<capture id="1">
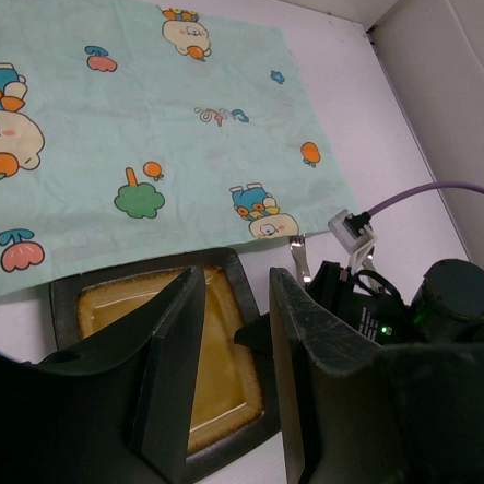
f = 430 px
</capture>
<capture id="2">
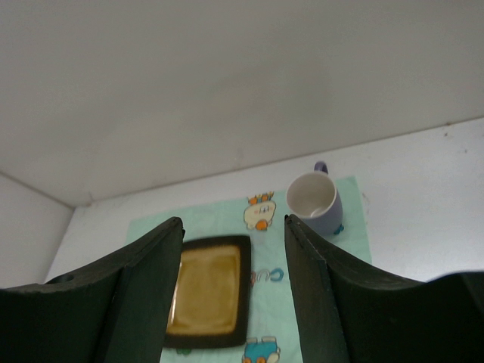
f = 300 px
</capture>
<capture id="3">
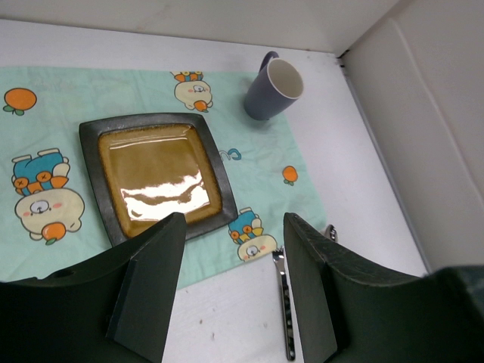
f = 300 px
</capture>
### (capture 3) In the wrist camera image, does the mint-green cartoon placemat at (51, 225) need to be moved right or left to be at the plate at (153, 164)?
right

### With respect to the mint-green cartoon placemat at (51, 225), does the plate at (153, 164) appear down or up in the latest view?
up

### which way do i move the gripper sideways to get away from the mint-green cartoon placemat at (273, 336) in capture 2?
left

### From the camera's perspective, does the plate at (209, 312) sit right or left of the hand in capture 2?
left

